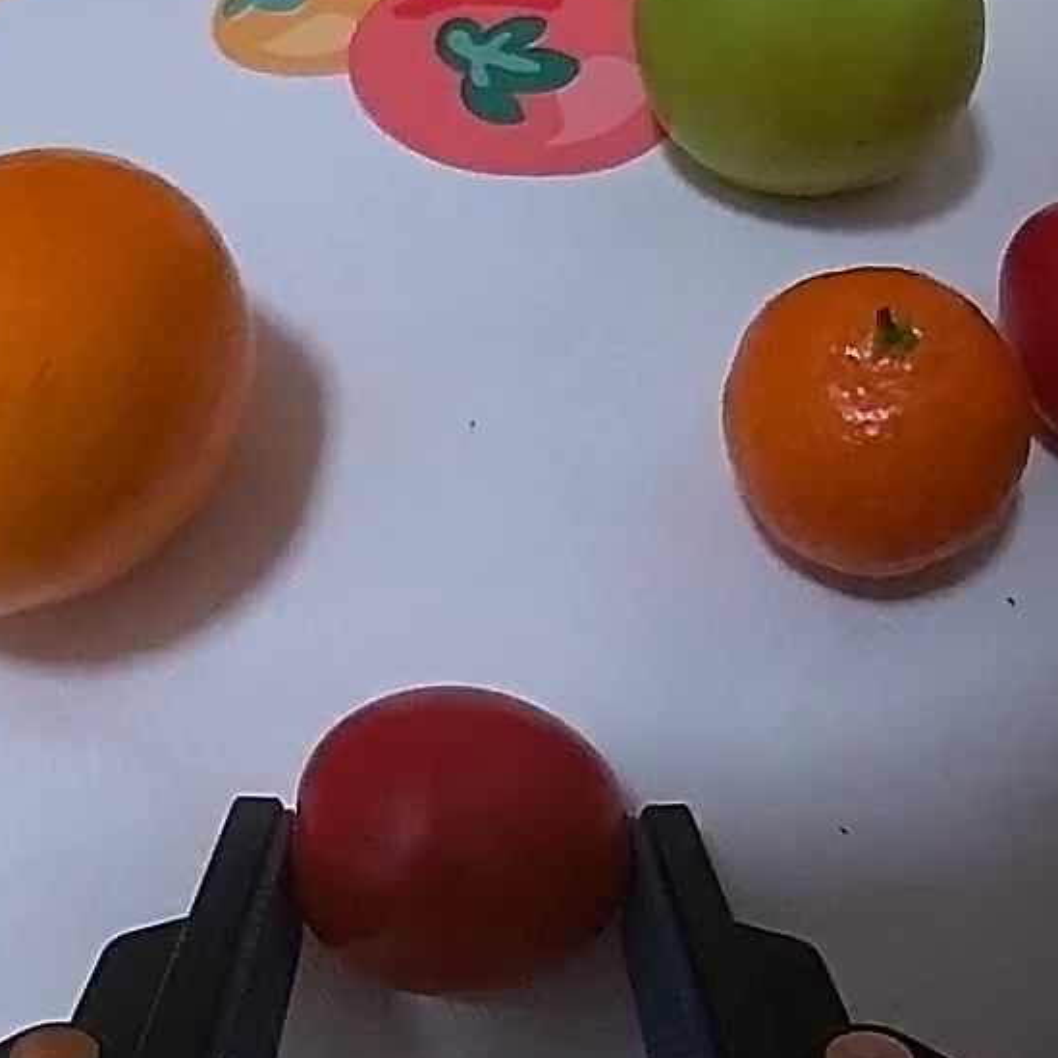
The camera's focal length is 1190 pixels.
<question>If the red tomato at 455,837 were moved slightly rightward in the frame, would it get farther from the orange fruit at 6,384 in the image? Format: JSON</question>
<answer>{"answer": "yes"}</answer>
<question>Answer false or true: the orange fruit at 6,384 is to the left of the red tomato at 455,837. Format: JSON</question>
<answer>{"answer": "true"}</answer>
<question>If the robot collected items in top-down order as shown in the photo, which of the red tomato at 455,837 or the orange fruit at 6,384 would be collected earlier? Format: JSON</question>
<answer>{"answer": "the orange fruit"}</answer>
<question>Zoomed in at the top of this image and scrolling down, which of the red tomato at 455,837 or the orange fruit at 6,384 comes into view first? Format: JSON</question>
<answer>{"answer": "the orange fruit"}</answer>
